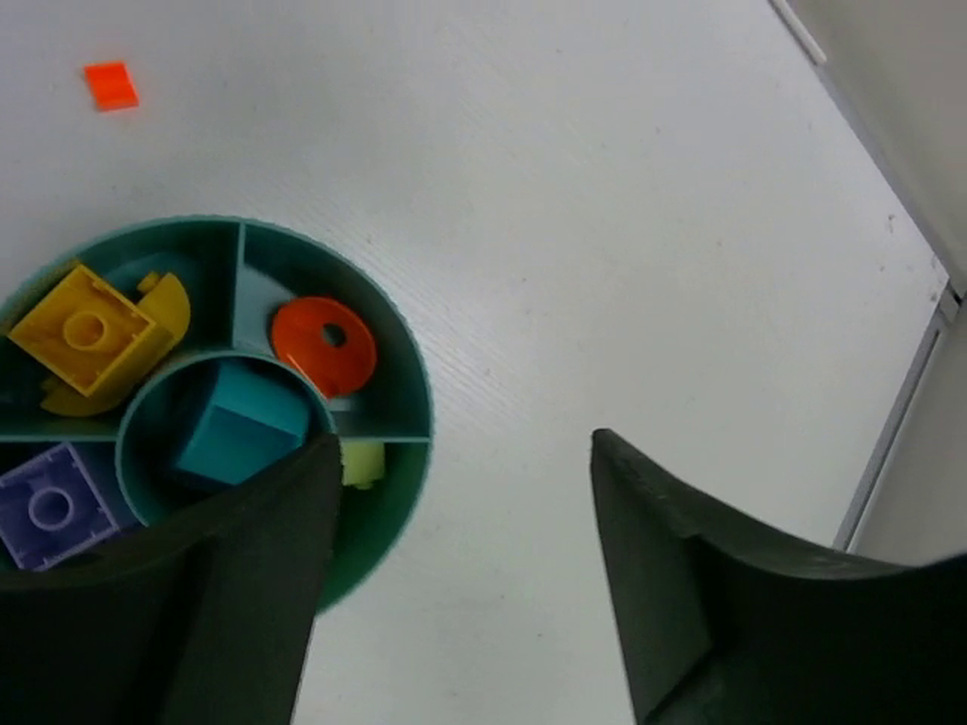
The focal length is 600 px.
Q1. Does a push to the right in the image carry the round orange lego located at x=321, y=339 away from or toward the small orange brick located at x=112, y=89? Answer in JSON.
A1. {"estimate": "away from"}

Q2. Would moving the small orange brick located at x=112, y=89 a bit to the left, as the camera sees it, bring it sideways closer to the round orange lego located at x=321, y=339? Answer in JSON.
A2. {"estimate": "no"}

